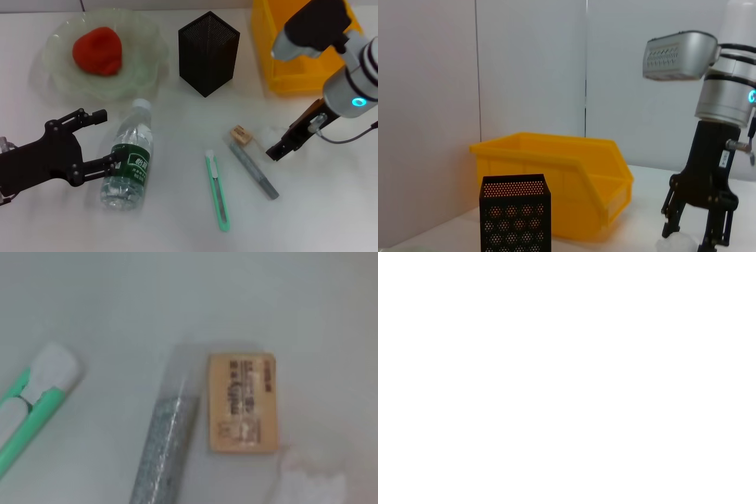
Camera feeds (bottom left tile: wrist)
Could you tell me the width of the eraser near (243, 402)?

About 0.022m

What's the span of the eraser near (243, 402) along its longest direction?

About 0.032m

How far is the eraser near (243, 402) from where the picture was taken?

About 0.211m

